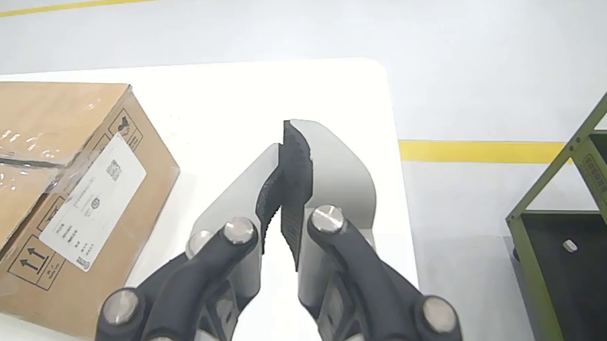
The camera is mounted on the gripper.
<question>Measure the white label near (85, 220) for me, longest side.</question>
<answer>Looks like 0.126 metres.</answer>
